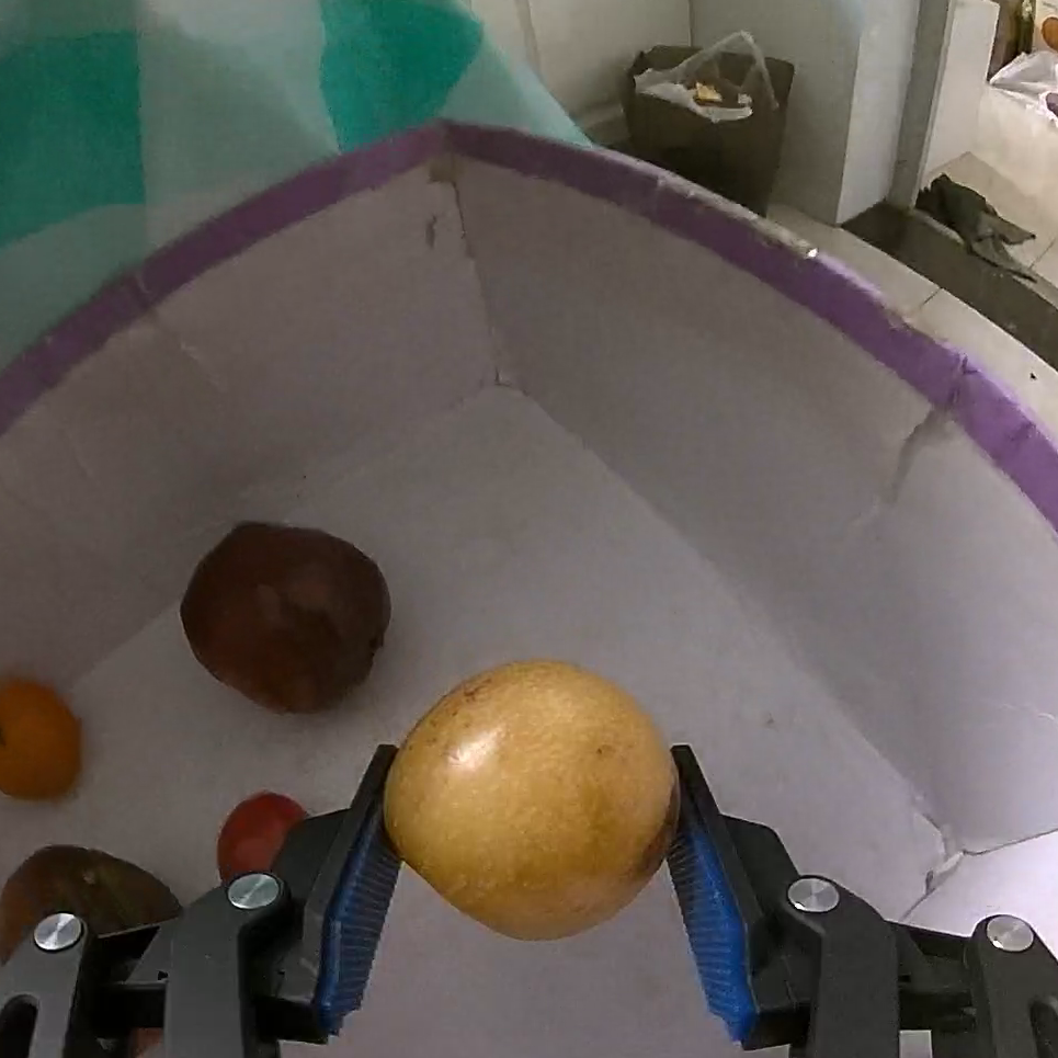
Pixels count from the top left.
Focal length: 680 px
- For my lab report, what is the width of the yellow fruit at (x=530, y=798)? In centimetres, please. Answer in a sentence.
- The breadth of the yellow fruit at (x=530, y=798) is about 4.1 centimetres.
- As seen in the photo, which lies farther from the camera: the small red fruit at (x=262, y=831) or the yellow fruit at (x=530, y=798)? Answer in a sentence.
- Between the small red fruit at (x=262, y=831) and the yellow fruit at (x=530, y=798), the more distant from the lens is the small red fruit.
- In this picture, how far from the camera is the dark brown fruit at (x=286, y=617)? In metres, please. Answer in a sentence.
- The dark brown fruit at (x=286, y=617) is at a depth of 0.171 metres.
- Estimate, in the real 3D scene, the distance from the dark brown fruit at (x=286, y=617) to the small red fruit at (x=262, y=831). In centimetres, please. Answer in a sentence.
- The direct distance between the dark brown fruit at (x=286, y=617) and the small red fruit at (x=262, y=831) works out to 5.9 centimetres.
